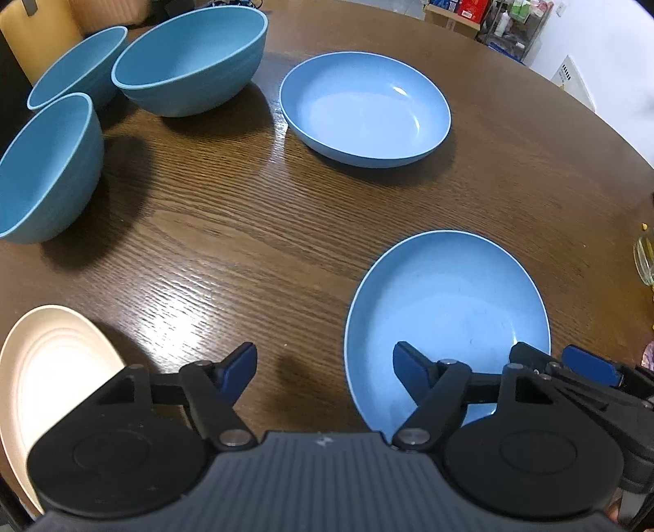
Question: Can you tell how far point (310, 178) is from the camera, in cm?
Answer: 23.2 cm.

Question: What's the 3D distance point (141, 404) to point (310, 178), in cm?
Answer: 20.3 cm.

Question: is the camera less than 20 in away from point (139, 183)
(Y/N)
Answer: Y.

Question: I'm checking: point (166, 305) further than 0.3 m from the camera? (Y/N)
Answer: N.

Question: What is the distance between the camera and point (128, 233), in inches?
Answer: 8.4 in.

